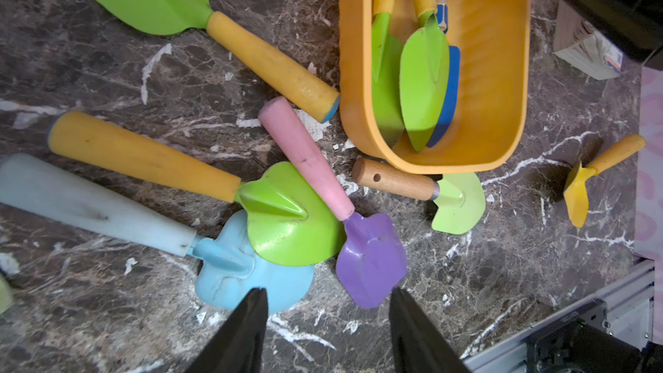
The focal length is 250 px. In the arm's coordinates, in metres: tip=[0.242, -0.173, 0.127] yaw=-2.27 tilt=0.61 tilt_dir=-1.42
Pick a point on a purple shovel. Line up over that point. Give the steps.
Purple shovel: at (371, 264)
Spot straight below the gripper: (275, 235)
Error right in the image ≈ 0.083 m
Error up in the image ≈ -0.035 m
Image right, in the arm's axes = (cos(yaw), sin(yaw)) = (cos(-2.27), sin(-2.27)) = (-0.644, -0.765)
Image up, in the arm's axes = (-sin(yaw), cos(yaw)) = (0.765, -0.644)
Move = error right × image right + error up × image up = 0.083 × (-0.644, -0.765) + (-0.035) × (0.765, -0.644) = (-0.080, -0.041) m
Goal = tip + move = (0.242, -0.173) + (-0.080, -0.041) = (0.162, -0.214) m
Distance to move = √((-0.080)² + (-0.041)²) = 0.090 m
Already lined up (within 0.02 m)? 0.090 ≥ 0.02, so no
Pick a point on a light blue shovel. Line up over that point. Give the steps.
Light blue shovel: at (91, 200)
Spot straight below the gripper: (275, 235)
Error right in the image ≈ -0.104 m
Error up in the image ≈ 0.030 m
Image right, in the arm's axes = (cos(yaw), sin(yaw)) = (cos(-2.27), sin(-2.27)) = (-0.644, -0.765)
Image up, in the arm's axes = (-sin(yaw), cos(yaw)) = (0.765, -0.644)
Move = error right × image right + error up × image up = -0.104 × (-0.644, -0.765) + 0.030 × (0.765, -0.644) = (0.090, 0.060) m
Goal = tip + move = (0.242, -0.173) + (0.090, 0.060) = (0.332, -0.113) m
Distance to move = √(0.090² + 0.060²) = 0.108 m
Already lined up (within 0.02 m)? 0.108 ≥ 0.02, so no
